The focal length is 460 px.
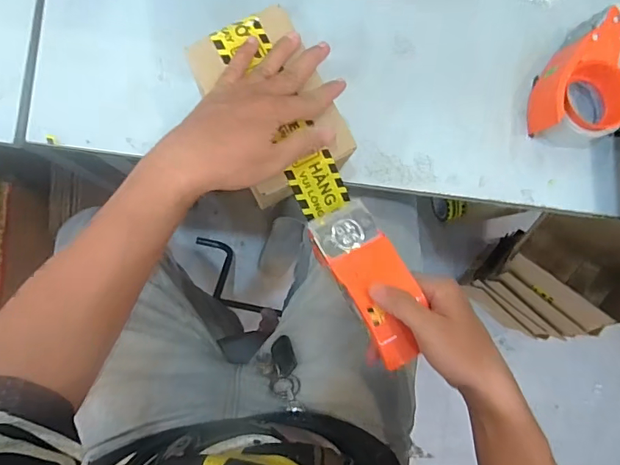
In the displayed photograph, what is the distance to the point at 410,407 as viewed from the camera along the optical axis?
1.738 ft

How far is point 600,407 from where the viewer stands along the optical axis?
136.5 cm

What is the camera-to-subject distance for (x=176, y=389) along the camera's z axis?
19.60 inches

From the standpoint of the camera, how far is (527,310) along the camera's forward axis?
104.1cm

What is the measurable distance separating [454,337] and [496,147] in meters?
0.285

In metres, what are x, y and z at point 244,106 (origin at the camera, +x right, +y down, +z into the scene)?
(-0.051, -0.097, 0.357)

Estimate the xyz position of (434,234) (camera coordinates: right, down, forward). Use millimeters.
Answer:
(355, 7, 1301)

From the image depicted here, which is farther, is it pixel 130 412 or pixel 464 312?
pixel 130 412

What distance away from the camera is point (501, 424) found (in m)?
0.360

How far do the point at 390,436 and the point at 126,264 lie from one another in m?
0.347

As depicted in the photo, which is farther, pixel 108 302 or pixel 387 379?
pixel 387 379

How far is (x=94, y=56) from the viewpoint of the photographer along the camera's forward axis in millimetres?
515

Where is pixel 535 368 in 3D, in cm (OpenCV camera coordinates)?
(68.1, 41.3, 135.7)

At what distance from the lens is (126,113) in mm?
511

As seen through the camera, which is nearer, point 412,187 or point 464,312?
point 464,312

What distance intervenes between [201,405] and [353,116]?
366 millimetres

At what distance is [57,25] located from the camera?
0.514 meters

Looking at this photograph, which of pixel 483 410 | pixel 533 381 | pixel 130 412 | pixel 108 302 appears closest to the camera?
pixel 108 302

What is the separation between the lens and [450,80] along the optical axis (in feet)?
1.808

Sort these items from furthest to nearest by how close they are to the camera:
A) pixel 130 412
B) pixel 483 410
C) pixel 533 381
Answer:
1. pixel 533 381
2. pixel 130 412
3. pixel 483 410

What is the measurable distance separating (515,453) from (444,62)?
42.4cm

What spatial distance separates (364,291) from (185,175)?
0.561 ft

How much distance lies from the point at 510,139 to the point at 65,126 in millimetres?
511
